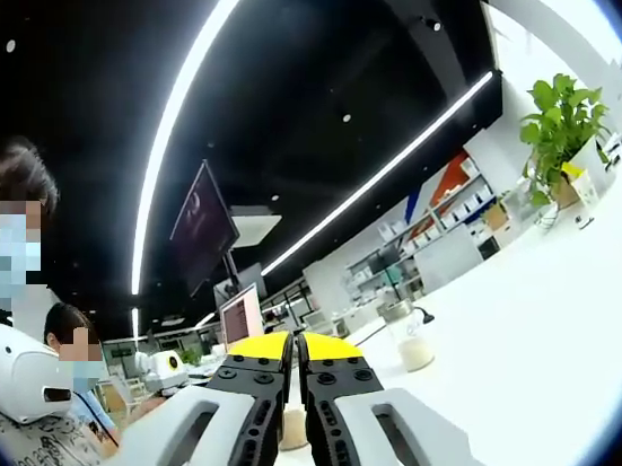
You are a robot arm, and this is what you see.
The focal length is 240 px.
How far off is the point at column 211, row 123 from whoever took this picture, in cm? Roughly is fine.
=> ~215 centimeters
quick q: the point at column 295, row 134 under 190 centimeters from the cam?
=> no
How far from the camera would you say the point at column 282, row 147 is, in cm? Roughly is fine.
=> ~290 centimeters
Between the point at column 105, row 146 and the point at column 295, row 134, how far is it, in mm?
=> ~2252 millimeters
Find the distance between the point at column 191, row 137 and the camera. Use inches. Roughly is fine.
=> ~85 inches
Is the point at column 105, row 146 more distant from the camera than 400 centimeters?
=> no
